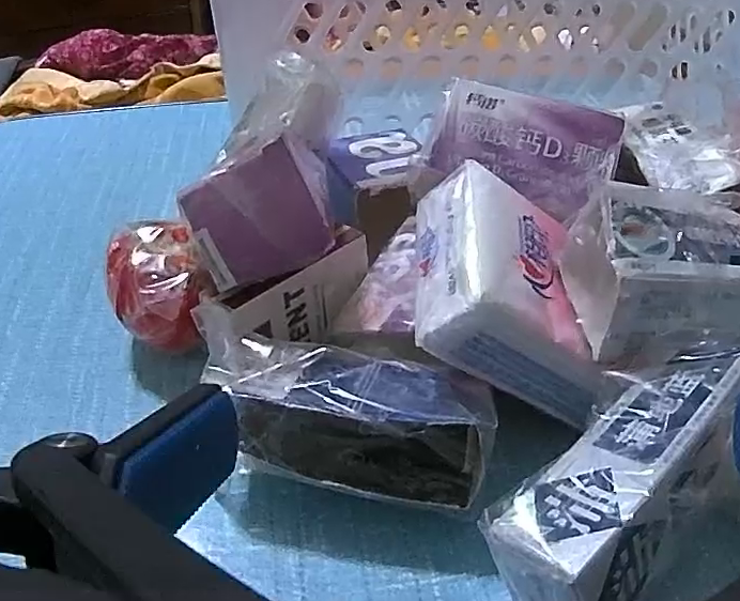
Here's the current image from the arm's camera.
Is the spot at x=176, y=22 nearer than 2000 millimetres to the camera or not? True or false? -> False
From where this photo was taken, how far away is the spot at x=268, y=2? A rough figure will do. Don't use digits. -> Three hundred two millimetres
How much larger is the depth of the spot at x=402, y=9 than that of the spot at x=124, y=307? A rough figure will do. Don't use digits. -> Fifty-eight millimetres
